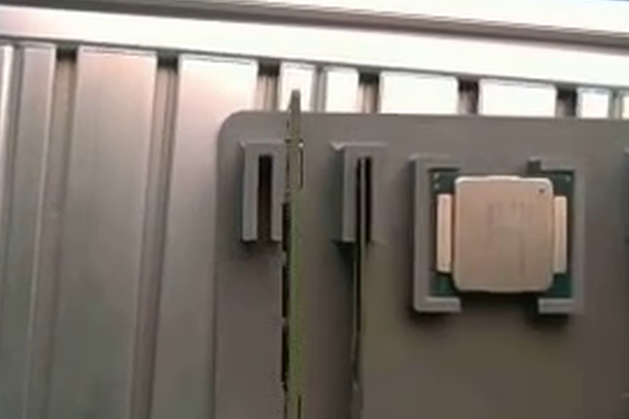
The estimated width of the square silver processor at pixel (505, 239) is 3.9 cm.
The range from the camera to the square silver processor at pixel (505, 239) is 33.9 cm.
